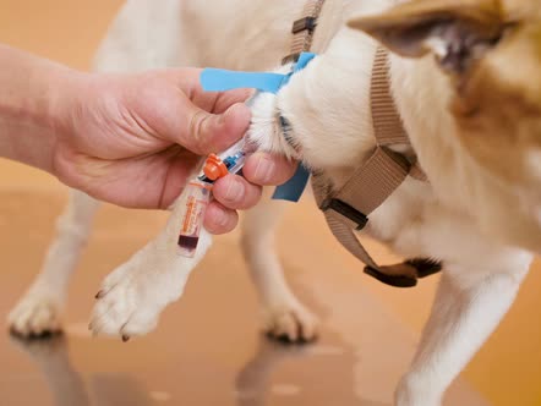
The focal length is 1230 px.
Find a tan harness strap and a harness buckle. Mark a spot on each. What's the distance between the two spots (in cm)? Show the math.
Tan harness strap: pixel (373, 186), depth ≈ 64.0 cm
Harness buckle: pixel (345, 212), depth ≈ 66.5 cm
Offset across the image ≈ 1.8 cm
Depth offset = 66.5 - 64.0 = 2.5 cm
Distance = √(offset across the image² + depth offset²) = √(1.8² + 2.5²) = 3.1 cm
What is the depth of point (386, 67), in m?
0.625
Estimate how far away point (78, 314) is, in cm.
97.2
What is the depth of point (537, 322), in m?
0.994
